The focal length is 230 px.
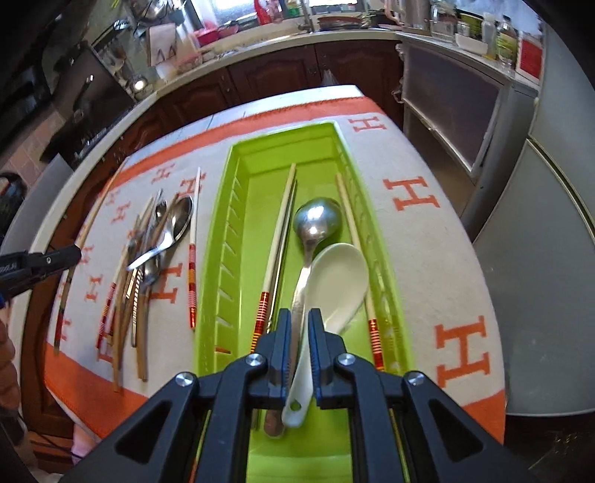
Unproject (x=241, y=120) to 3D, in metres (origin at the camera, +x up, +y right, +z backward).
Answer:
(0.258, -0.110, -0.370)

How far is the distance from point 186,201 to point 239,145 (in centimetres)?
9.3

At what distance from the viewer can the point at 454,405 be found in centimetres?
4.8

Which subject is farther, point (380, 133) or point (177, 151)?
point (177, 151)

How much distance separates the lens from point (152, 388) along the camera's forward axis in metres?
0.15

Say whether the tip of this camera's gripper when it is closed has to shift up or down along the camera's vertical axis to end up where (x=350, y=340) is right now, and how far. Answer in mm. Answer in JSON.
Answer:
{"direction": "down", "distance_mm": 21}

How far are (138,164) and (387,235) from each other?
1.831ft

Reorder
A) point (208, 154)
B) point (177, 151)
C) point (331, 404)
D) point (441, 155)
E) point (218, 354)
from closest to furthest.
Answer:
point (331, 404)
point (218, 354)
point (208, 154)
point (177, 151)
point (441, 155)

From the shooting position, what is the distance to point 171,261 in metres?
0.22

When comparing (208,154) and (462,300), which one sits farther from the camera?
(208,154)

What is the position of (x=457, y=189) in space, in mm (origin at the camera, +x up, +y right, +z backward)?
(219, 526, -593)

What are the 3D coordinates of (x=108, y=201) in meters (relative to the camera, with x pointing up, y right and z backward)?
(0.120, -0.428, -0.367)

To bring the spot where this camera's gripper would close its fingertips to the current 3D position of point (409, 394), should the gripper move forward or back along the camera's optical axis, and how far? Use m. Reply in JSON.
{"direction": "back", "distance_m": 0.071}

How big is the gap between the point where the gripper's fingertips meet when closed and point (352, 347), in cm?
4.4

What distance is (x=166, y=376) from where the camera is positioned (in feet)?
0.51

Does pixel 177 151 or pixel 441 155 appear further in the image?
pixel 441 155

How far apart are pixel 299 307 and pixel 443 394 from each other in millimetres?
110

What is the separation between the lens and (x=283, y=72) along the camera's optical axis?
0.72 metres

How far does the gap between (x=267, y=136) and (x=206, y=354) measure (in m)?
0.22

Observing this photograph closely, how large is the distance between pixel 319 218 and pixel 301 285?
0.194 feet

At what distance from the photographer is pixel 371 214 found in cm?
13.8

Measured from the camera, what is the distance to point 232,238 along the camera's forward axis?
189 mm

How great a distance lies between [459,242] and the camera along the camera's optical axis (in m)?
0.16

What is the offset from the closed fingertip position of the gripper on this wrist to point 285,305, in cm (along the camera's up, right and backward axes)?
(-0.1, -1.1, -3.8)

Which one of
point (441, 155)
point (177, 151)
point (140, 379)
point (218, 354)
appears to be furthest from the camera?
point (441, 155)

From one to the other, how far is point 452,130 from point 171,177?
2.498 ft

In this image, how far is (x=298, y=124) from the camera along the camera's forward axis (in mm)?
311
